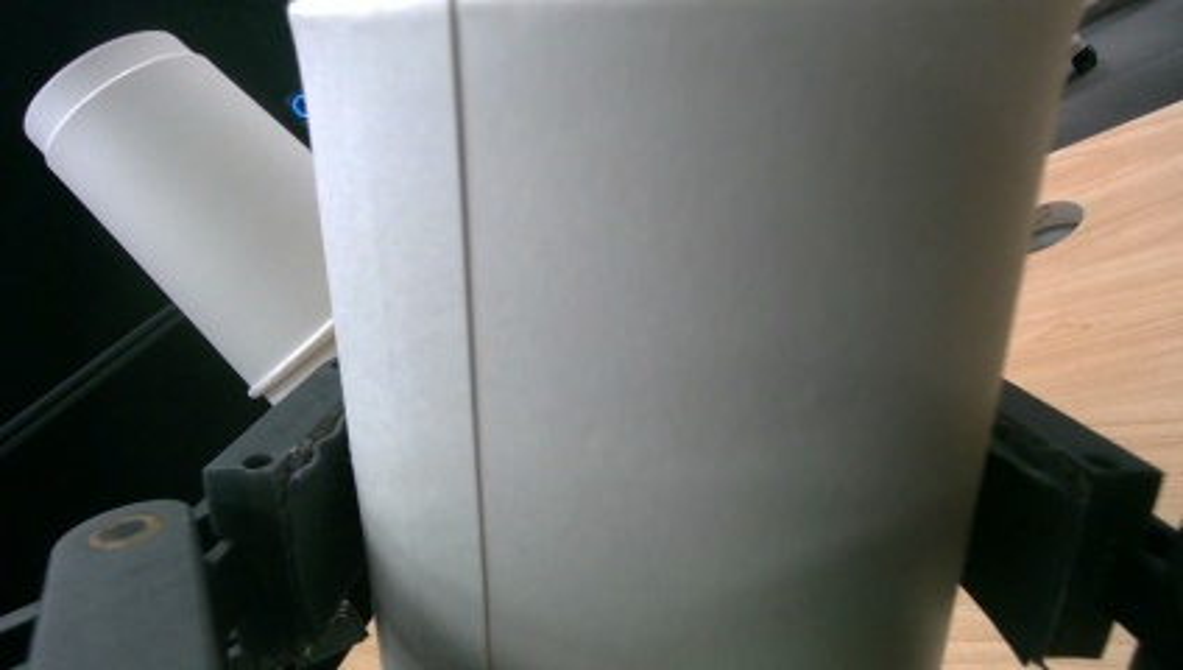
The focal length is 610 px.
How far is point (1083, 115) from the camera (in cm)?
143.1
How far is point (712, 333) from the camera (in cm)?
4.9
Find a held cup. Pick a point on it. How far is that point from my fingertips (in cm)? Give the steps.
Where the fingertips would meet: pixel (638, 369), depth ~ 11.2 cm
Held cup: pixel (179, 210), depth ~ 20.5 cm
Ahead = object depth - fingertip depth = 20.5 - 11.2 = 9.3 cm
Right of the fingertips ~ -14.9 cm
Down from the fingertips ~ -4.9 cm
Distance = sqrt(ahead**2 + right**2 + down**2) = sqrt(9.3**2 + (-14.9)**2 + (-4.9)**2) = 18.2 cm
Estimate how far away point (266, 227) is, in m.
0.209
